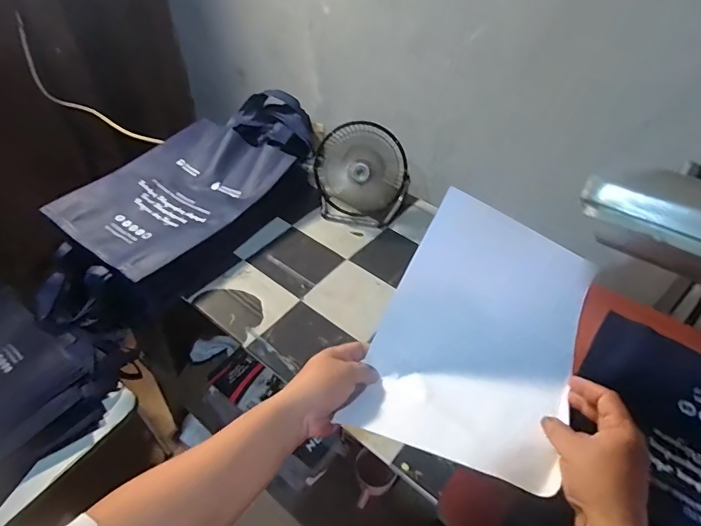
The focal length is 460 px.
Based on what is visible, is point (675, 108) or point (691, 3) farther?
point (675, 108)

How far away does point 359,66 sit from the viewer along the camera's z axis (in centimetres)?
103.0

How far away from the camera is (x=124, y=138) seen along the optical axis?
1514 millimetres

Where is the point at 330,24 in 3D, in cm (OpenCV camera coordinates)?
(-4.4, -53.9, 104.0)

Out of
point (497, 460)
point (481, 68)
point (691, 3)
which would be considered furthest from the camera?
point (481, 68)

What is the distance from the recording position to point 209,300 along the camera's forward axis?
2.562ft

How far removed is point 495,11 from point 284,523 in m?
1.279

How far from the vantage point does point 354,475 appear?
0.994m

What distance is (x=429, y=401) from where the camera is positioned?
0.455m

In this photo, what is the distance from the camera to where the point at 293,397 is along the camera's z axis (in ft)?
1.416

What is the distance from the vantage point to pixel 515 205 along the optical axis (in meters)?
0.916

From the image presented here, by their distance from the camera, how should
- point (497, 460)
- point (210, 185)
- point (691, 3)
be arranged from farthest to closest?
point (210, 185), point (691, 3), point (497, 460)

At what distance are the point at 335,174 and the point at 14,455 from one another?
0.834 m

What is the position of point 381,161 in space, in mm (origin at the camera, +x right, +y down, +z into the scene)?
(60, -196, 886)

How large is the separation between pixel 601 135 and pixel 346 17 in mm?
580

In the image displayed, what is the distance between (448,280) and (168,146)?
2.455 feet

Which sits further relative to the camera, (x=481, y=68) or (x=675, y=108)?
(x=481, y=68)

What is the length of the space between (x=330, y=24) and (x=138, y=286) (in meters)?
0.710

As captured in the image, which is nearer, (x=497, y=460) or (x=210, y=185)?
(x=497, y=460)

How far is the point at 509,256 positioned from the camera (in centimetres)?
49.4

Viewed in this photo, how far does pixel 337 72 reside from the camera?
108.5 centimetres

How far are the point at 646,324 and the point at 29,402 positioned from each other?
3.677 feet

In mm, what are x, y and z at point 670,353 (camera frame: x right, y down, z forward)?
(383, 108, 551)
